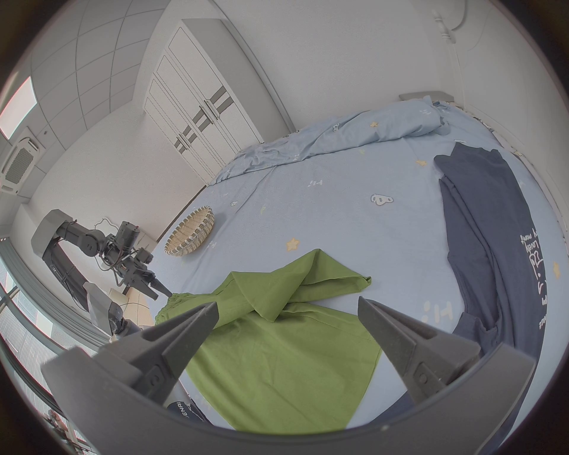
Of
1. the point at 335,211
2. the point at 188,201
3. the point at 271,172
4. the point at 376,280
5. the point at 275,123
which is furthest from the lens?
the point at 188,201

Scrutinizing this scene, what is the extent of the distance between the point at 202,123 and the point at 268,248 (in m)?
1.780

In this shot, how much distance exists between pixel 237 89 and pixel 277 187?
3.944ft

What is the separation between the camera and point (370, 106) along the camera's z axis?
1045 mm

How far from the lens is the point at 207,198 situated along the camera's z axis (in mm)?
1034

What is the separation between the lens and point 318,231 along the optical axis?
1.145 ft

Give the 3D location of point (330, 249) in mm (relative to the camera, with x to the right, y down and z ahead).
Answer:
(95, 44, 303)

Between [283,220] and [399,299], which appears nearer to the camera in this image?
[399,299]

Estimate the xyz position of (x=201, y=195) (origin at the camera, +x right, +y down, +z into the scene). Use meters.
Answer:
(-0.731, -0.281, 1.242)

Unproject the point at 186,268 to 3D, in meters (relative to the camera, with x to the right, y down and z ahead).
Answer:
(-0.382, 0.158, 0.530)

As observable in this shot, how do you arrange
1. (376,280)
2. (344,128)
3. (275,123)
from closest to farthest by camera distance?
(376,280)
(344,128)
(275,123)

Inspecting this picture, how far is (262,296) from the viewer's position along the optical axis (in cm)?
21.0

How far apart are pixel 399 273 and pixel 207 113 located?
1901mm

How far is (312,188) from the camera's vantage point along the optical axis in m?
0.481

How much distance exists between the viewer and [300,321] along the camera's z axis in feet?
0.702

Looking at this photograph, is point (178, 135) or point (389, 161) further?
point (178, 135)

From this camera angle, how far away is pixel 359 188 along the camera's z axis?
37.6cm

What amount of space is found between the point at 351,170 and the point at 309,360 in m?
0.495

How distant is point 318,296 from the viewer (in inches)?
9.37

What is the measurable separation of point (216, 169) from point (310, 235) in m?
2.068

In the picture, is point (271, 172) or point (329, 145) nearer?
point (329, 145)

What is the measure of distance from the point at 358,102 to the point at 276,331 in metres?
1.720

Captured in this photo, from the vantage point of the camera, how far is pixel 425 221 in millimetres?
230
